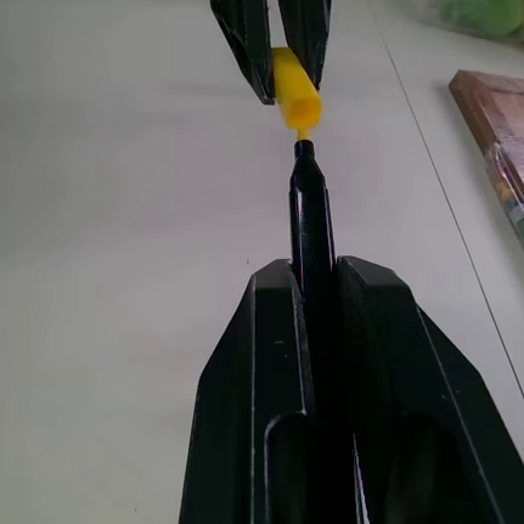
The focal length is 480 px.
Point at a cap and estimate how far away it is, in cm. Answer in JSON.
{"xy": [297, 90], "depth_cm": 13.5}
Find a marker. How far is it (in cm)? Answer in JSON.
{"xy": [309, 210], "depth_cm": 10.1}
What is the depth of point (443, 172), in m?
0.340
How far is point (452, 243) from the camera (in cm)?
30.7
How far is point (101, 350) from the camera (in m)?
0.209
